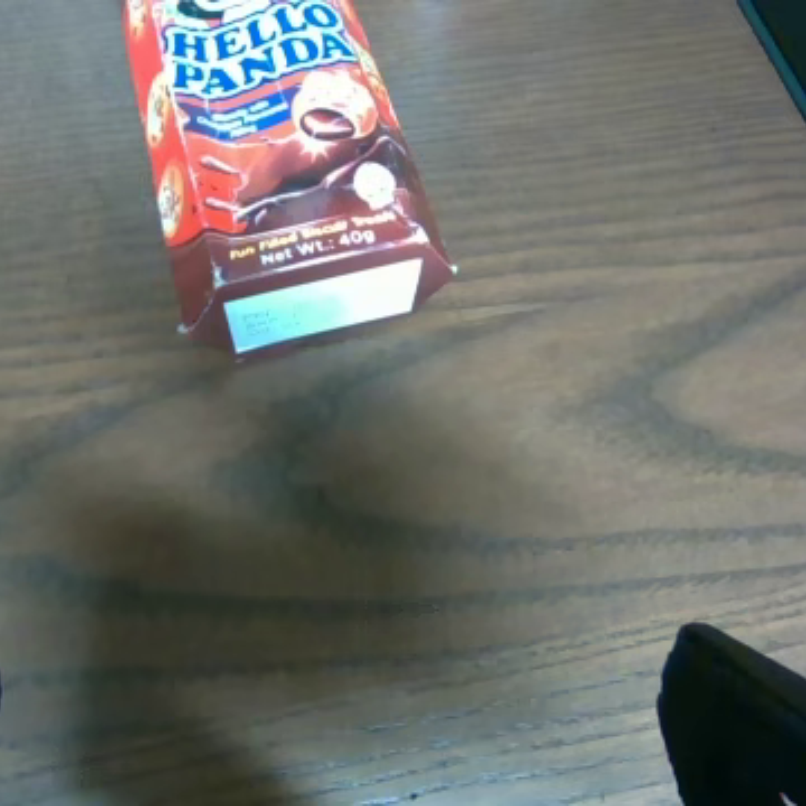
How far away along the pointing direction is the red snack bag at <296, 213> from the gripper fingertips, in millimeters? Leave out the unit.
124
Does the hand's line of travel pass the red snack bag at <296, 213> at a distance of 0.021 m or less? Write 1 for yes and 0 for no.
0
